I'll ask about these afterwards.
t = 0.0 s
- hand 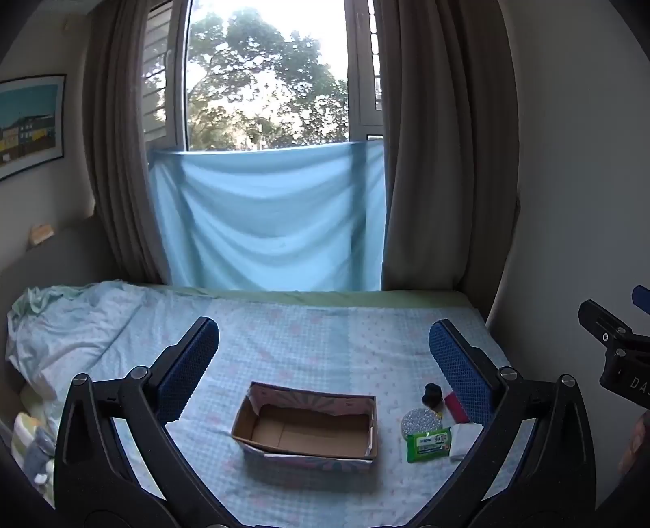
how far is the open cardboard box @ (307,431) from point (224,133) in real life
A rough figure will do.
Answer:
127 centimeters
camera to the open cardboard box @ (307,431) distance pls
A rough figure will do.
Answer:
52 centimeters
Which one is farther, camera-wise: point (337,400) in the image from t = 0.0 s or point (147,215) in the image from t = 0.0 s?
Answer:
point (147,215) in the image from t = 0.0 s
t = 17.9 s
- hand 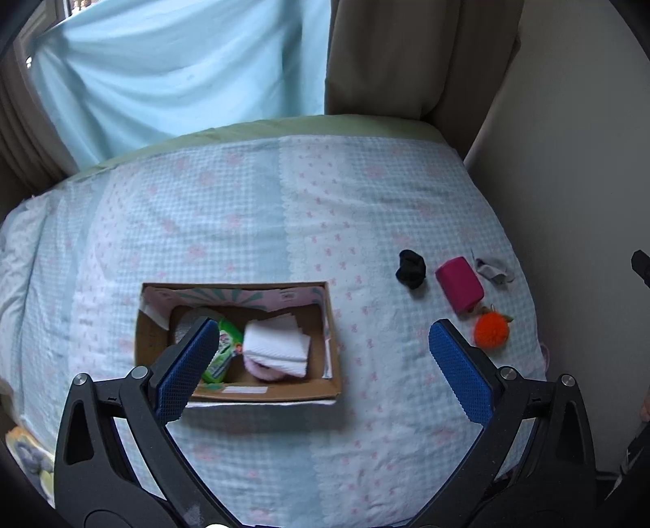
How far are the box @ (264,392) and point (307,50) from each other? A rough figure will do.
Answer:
98 centimeters
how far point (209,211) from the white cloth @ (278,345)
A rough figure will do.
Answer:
35 centimeters
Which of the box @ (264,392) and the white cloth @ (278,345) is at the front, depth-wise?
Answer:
the box
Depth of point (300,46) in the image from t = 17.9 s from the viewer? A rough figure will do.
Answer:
66 centimeters
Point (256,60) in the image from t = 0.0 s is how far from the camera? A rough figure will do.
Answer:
93 centimeters
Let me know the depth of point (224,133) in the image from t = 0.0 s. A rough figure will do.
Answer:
108 centimeters
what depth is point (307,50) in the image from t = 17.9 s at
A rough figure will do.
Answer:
68 centimeters
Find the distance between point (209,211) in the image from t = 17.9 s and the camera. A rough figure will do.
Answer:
53 centimeters
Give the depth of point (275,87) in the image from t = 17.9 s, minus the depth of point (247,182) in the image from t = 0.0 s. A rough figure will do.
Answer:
-34 centimeters
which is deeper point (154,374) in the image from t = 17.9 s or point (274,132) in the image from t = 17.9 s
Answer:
point (274,132) in the image from t = 17.9 s
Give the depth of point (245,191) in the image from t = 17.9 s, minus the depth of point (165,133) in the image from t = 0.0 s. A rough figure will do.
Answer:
-48 centimeters
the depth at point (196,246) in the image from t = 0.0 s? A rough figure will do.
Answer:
129 centimeters
